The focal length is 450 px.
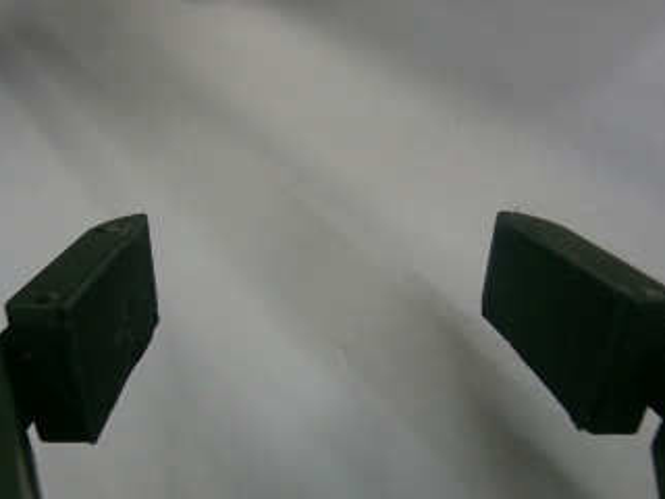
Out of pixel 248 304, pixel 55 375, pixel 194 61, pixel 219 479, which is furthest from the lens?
pixel 194 61

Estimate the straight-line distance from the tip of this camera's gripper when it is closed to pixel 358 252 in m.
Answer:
0.035

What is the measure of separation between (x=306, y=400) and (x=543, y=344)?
6.9cm

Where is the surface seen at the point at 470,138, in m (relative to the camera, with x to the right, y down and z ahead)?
(0.046, -0.037, 0.156)

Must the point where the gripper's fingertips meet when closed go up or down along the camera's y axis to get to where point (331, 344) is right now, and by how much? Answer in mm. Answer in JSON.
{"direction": "down", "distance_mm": 22}

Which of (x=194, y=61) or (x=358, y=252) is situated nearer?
(x=358, y=252)

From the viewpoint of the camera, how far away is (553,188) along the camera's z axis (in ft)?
0.467

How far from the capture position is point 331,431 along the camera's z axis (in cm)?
12.4

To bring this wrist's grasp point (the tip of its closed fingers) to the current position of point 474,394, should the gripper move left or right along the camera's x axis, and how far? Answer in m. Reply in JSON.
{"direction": "right", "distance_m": 0.039}

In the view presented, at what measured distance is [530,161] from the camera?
0.148 metres

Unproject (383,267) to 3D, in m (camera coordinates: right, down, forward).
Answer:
(0.015, 0.005, 0.142)

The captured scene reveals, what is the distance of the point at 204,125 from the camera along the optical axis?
184mm

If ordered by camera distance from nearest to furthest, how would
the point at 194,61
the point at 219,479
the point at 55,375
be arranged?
the point at 55,375 < the point at 219,479 < the point at 194,61

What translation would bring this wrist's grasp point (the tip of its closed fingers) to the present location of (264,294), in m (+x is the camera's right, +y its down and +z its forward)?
(-0.020, 0.008, 0.033)

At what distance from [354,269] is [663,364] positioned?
0.282 ft

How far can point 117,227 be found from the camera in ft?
0.296

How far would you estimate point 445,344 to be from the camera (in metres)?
0.128

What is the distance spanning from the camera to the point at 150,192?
0.572 ft

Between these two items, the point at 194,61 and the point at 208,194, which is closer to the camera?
the point at 208,194

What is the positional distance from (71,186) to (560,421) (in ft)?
0.638

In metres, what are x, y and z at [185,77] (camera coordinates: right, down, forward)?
(-0.067, -0.078, 0.199)

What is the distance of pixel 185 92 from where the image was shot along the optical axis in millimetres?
195

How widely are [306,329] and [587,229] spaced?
0.280ft

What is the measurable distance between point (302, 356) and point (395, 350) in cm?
2.7

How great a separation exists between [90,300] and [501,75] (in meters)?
0.154

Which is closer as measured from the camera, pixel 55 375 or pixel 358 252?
pixel 55 375

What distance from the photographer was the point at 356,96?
0.571ft
